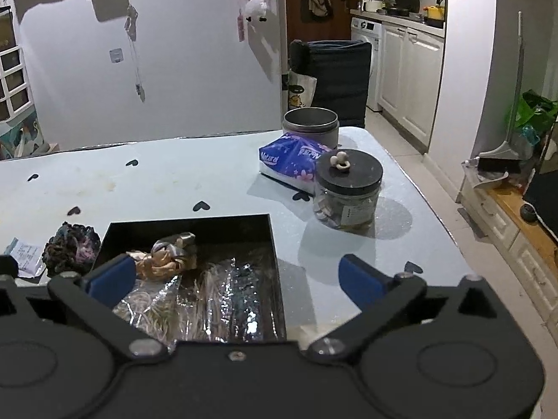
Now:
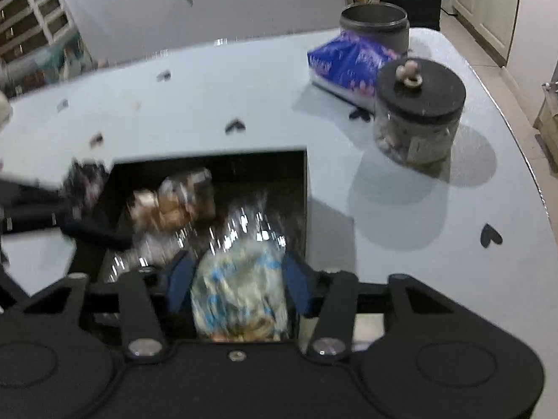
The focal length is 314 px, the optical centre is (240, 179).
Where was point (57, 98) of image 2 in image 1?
[26, 170]
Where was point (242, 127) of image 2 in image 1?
[206, 207]
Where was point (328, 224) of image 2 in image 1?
[285, 272]
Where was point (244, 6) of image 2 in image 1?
[191, 106]
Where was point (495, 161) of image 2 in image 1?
[411, 219]
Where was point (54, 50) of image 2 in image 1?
[13, 124]
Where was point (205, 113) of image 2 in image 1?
[174, 195]
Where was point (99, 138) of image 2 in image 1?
[77, 210]
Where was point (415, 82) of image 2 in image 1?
[345, 166]
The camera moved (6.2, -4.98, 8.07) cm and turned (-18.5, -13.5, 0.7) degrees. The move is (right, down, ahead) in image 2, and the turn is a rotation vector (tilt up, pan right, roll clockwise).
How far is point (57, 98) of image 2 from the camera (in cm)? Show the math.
In image 1: (26, 170)
Lens distortion: too large to triangulate
Depth ~ 63.9 cm
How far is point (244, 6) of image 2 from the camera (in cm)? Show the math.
In image 1: (191, 106)
Lens distortion: too large to triangulate
Depth ~ 106.2 cm
